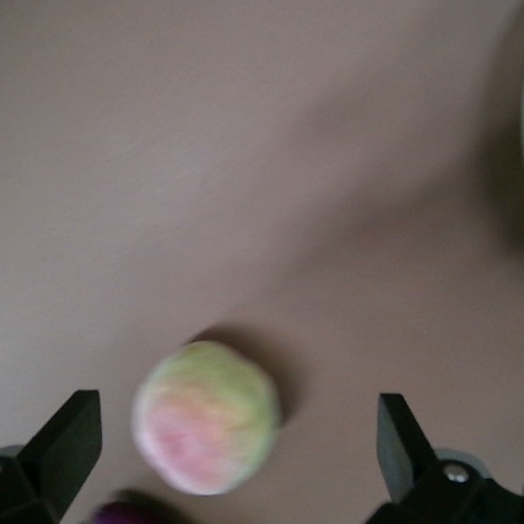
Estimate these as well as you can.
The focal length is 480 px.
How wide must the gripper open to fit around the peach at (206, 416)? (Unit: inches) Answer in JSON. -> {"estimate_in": 3.0}
